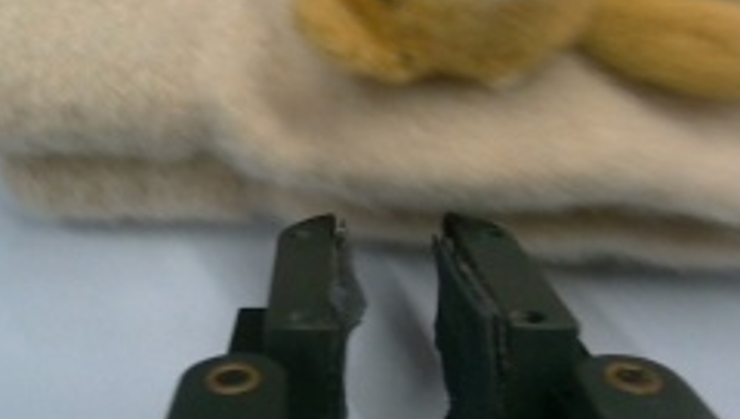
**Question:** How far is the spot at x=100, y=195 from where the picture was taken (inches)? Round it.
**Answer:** 5 inches

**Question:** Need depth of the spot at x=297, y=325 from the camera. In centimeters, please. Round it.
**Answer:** 7 centimeters

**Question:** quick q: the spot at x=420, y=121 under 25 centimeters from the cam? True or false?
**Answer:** true

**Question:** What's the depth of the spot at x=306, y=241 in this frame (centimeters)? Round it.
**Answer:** 9 centimeters

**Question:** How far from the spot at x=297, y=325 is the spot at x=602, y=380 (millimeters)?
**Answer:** 32 millimeters

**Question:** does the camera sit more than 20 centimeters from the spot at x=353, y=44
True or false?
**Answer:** false

